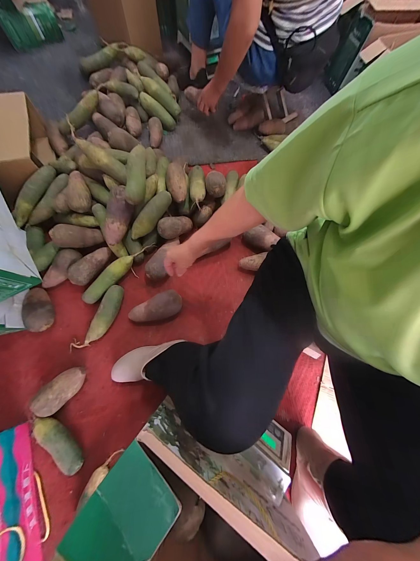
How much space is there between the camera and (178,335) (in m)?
0.649

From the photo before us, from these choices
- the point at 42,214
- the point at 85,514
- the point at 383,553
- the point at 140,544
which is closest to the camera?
the point at 383,553

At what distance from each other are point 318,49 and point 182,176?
623 millimetres

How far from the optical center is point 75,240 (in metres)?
0.660

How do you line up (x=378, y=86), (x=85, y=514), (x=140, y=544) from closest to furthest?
(x=378, y=86)
(x=140, y=544)
(x=85, y=514)

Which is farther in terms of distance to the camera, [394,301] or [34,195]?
[34,195]

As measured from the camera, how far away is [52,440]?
0.513m

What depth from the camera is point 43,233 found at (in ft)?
2.402

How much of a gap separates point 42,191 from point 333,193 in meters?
0.900

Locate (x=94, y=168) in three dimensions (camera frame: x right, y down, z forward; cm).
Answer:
(-39.9, -38.4, 67.7)

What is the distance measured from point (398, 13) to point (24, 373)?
84.80 inches

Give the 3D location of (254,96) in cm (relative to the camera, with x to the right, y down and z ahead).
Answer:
(21.4, -88.8, 95.1)

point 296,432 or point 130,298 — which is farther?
point 130,298

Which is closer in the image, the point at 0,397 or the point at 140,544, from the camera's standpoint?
the point at 140,544

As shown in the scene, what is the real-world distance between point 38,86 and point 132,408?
1.639m

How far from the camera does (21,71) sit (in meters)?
1.070

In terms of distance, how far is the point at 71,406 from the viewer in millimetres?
577

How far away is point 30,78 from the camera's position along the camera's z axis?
104.7cm

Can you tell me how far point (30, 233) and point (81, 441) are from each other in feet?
2.305

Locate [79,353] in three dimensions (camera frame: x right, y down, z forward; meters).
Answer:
(-0.417, 0.235, 0.629)

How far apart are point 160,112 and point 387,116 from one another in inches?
42.41

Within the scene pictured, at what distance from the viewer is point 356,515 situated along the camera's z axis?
0.342 m

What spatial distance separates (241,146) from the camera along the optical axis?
0.938 metres
